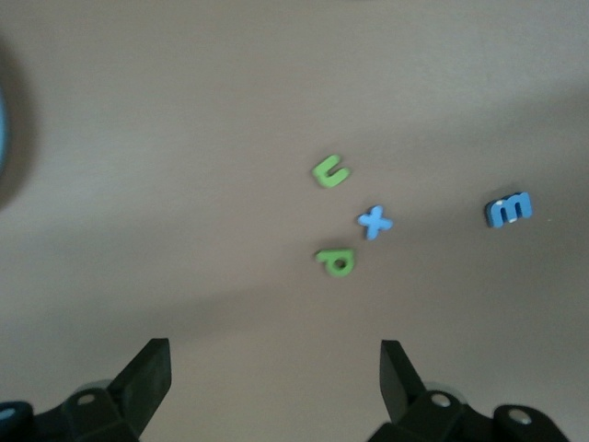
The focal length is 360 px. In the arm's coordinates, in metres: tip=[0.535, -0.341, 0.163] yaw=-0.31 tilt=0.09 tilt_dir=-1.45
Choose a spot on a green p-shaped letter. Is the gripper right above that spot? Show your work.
Green p-shaped letter: at (338, 260)
Where the gripper would land: (279, 262)
Gap right in the image ≈ 0.054 m
Gap up in the image ≈ 0.002 m
Image right, in the arm's axes = (cos(yaw), sin(yaw)) = (cos(-0.31), sin(-0.31)) = (0.952, -0.305)
Image up, in the arm's axes = (-sin(yaw), cos(yaw)) = (0.305, 0.952)
Move = gap right × image right + gap up × image up = 0.054 × (0.952, -0.305) + 0.002 × (0.305, 0.952) = (0.052, -0.015) m
Target = tip + move = (0.535, -0.341) + (0.052, -0.015) = (0.587, -0.356) m
Distance to move = √(0.052² + (-0.015)²) = 0.054 m
Lined up (within 0.02 m)? 0.054 ≥ 0.02, so no
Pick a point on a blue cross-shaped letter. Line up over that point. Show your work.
Blue cross-shaped letter: at (373, 220)
Where the gripper would land: (279, 262)
Gap right in the image ≈ 0.084 m
Gap up in the image ≈ 0.039 m
Image right, in the arm's axes = (cos(yaw), sin(yaw)) = (cos(-0.31), sin(-0.31)) = (0.952, -0.305)
Image up, in the arm's axes = (-sin(yaw), cos(yaw)) = (0.305, 0.952)
Move = gap right × image right + gap up × image up = 0.084 × (0.952, -0.305) + 0.039 × (0.305, 0.952) = (0.092, 0.012) m
Target = tip + move = (0.535, -0.341) + (0.092, 0.012) = (0.627, -0.329) m
Distance to move = √(0.092² + 0.012²) = 0.093 m
Lined up already (within 0.02 m)? 0.093 ≥ 0.02, so no
